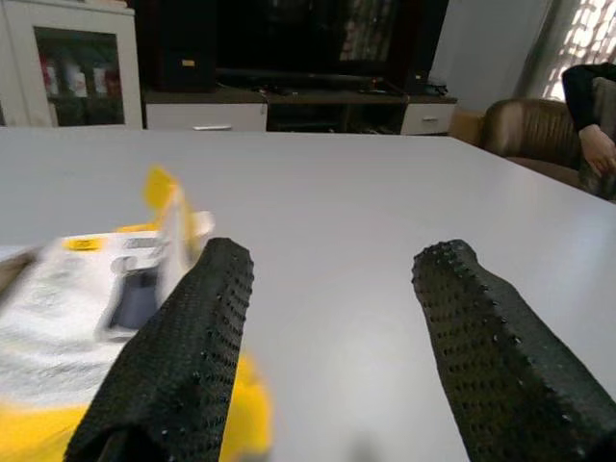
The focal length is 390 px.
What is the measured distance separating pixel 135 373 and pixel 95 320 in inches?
6.30

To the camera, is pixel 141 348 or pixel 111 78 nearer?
pixel 141 348

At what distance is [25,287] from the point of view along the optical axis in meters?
0.211

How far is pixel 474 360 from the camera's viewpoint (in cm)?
7.4

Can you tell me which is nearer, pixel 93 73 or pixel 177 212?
pixel 177 212

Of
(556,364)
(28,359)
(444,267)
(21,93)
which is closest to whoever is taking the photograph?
(556,364)

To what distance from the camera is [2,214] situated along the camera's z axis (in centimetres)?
31.7

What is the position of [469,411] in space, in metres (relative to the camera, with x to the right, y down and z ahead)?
(0.031, 0.035, 0.075)

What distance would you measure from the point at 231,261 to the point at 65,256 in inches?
7.85

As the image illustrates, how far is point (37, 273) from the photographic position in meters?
0.223

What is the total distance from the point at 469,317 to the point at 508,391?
0.65 inches

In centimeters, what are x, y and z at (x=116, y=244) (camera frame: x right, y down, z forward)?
(-12.5, 1.1, 25.4)

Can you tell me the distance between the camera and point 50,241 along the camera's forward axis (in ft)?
0.930

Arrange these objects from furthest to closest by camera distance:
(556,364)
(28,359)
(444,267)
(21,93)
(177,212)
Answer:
(21,93), (177,212), (28,359), (444,267), (556,364)

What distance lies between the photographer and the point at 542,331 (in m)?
0.066

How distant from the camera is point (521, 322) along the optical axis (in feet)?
0.220

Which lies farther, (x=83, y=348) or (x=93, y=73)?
(x=93, y=73)

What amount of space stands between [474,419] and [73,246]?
9.93 inches

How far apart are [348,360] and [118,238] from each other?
17.0cm

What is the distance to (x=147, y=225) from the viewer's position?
0.282 m

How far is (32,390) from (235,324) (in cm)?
13.0

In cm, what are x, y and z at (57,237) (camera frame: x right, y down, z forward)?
(-18.8, 0.7, 29.1)

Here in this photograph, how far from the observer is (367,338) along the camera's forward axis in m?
0.236
